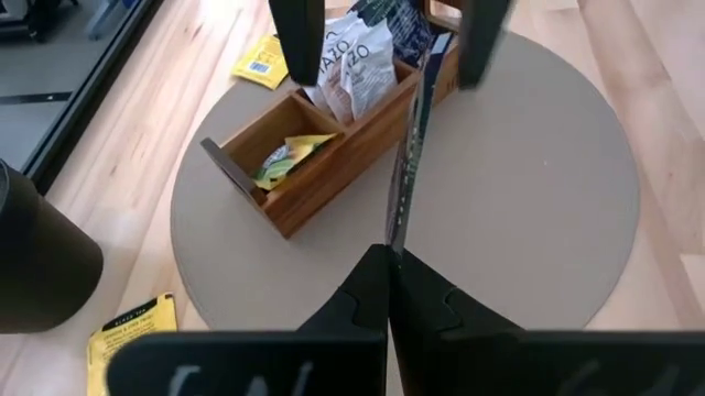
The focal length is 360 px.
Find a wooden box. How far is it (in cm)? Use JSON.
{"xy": [328, 171], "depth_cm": 26.5}
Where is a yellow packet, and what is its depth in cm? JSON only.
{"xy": [150, 318], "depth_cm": 25.8}
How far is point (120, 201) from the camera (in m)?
0.33
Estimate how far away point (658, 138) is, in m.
0.27
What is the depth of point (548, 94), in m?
0.31
